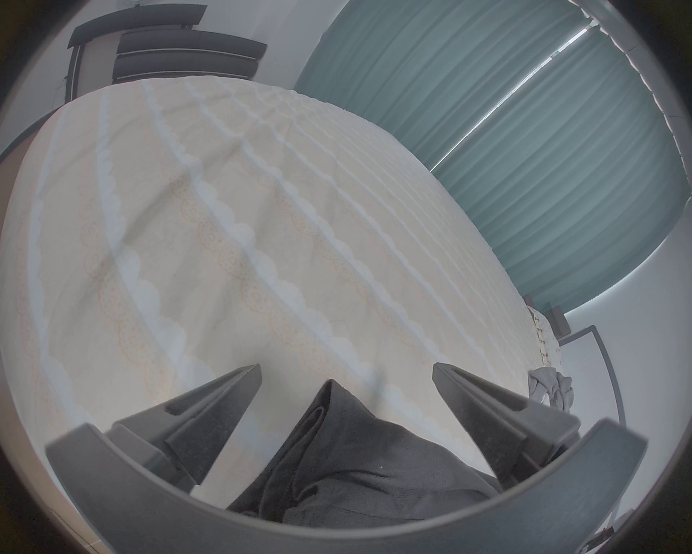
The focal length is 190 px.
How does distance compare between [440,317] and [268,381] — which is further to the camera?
[440,317]

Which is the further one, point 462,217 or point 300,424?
point 462,217

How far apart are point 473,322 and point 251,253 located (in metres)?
0.351

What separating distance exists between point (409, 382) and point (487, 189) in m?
1.459

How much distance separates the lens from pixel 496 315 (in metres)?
0.394

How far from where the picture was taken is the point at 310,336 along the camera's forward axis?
12.6cm

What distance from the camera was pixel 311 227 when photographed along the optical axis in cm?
17.8

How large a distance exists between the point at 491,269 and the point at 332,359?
771 millimetres

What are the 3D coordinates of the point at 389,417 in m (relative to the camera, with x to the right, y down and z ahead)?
(0.036, 0.110, 0.125)

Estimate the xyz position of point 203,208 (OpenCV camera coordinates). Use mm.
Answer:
(-111, -54, 121)

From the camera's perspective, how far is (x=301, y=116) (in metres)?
0.327

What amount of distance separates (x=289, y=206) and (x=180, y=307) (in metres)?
0.131

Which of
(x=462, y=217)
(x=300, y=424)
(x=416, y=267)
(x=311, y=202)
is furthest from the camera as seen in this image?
(x=462, y=217)

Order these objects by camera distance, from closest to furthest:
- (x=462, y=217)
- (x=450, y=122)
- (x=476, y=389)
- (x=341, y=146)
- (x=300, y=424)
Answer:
(x=476, y=389) → (x=300, y=424) → (x=341, y=146) → (x=462, y=217) → (x=450, y=122)

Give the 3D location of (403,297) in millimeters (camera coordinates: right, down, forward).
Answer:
(66, 22, 205)

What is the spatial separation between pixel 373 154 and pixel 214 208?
0.445 meters

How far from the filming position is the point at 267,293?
124 mm

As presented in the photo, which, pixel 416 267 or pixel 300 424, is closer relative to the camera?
pixel 300 424

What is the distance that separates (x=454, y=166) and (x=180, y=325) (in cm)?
154.8

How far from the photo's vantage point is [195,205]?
11.8 centimetres

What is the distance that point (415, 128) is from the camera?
1087mm

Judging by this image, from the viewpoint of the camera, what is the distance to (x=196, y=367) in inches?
3.08

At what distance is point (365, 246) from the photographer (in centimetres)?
21.1
